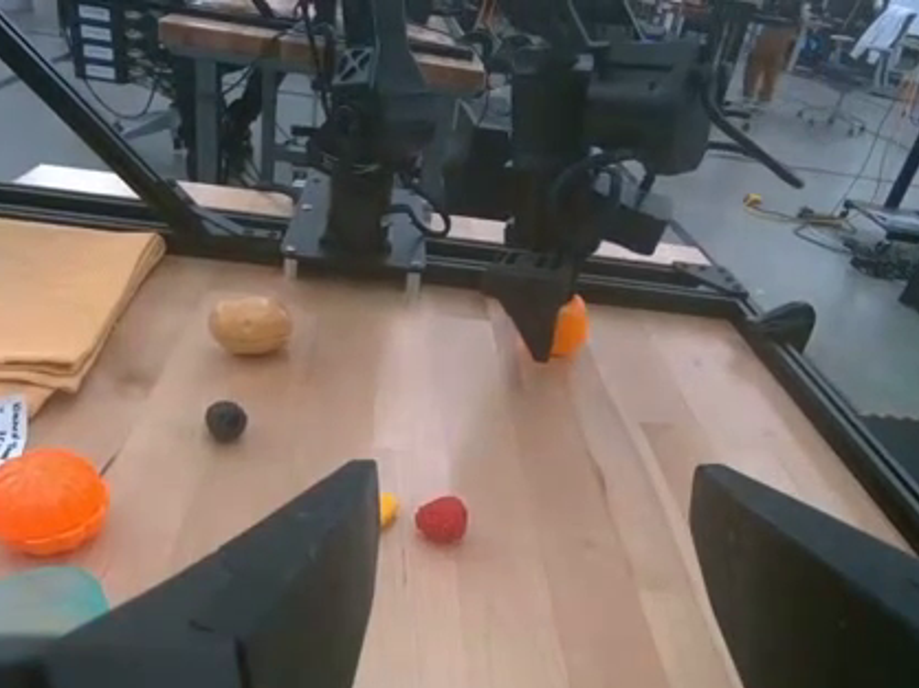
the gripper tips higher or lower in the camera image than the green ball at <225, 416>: lower
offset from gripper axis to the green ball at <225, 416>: 14.8 cm to the left, 10.5 cm down
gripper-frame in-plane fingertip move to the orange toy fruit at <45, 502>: 19.9 cm to the left, 10.4 cm down
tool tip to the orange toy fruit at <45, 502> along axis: 18.4 cm
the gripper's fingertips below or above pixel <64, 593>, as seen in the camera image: above
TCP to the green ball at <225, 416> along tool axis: 28.5 cm
